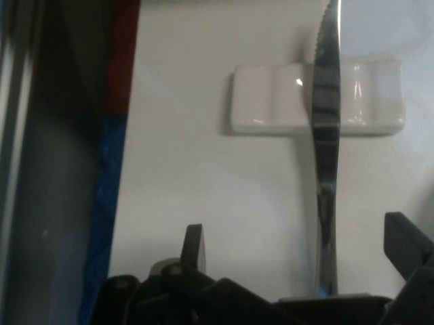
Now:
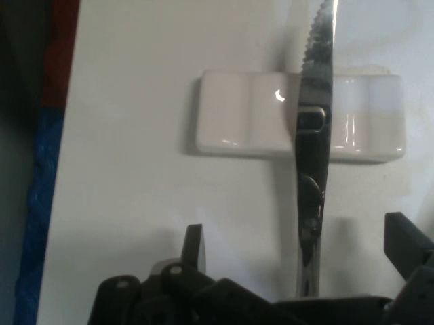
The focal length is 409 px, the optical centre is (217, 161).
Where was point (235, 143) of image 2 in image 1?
[262, 122]
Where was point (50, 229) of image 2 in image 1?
[118, 198]
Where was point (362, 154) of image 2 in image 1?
[369, 126]
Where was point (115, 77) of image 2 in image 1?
[166, 76]
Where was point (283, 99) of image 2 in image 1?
[301, 84]
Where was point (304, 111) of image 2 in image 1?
[317, 92]
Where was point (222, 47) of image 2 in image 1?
[251, 47]
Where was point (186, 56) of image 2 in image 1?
[222, 56]
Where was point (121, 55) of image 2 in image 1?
[170, 58]
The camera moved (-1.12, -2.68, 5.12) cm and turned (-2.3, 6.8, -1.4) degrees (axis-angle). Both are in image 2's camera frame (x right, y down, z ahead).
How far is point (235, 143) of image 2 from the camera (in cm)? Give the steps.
In image 1: (262, 122)
Lens distortion: small
Corrected for the turn = (262, 122) rotated by (2.3, -6.8, 1.4) degrees = (215, 106)
Shift in y = 106 - 143 = -37 px
Pixels from centre = 106 - 161 = -55 px
Depth = (focal length * move down - pixels from centre * move ahead) / shift = (409 * (-2.68) - (-55) * 5.12) / (-37) = (-1096.12 - (-281.6)) / (-37) = -814.52 / (-37) = 22.0 cm
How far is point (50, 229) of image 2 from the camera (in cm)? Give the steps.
In image 1: (118, 198)
Lens distortion: small
Corrected for the turn = (118, 198) rotated by (2.3, -6.8, 1.4) degrees = (64, 179)
Shift in y = 179 - 229 = -50 px
Pixels from centre = 179 - 161 = 18 px
Depth = (focal length * move down - pixels from centre * move ahead) / shift = (409 * (-2.68) - 18 * 5.12) / (-50) = (-1096.12 - 92.16) / (-50) = -1188.28 / (-50) = 23.8 cm
